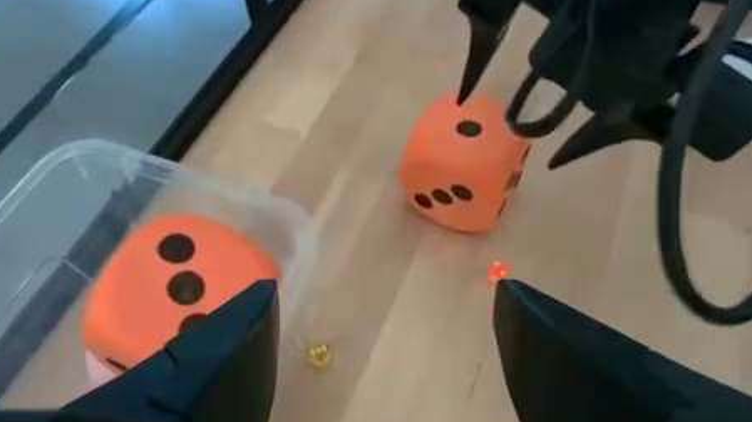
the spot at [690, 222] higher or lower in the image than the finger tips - higher
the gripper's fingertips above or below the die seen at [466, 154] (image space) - below
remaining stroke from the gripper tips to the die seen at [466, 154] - 11.0 inches
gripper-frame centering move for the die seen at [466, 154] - right by 3.4 inches and down by 1.6 inches
